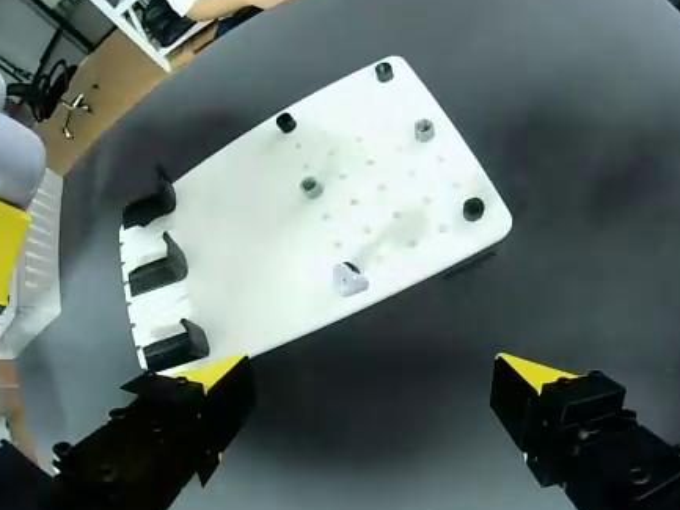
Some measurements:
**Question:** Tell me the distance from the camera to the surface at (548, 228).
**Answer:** It's about 16.8 cm away.

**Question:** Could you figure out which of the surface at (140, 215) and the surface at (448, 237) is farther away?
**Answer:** I'd go with the surface at (140, 215).

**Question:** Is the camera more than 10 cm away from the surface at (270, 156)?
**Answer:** Yes

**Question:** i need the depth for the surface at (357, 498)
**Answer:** It's about 17.1 cm away.

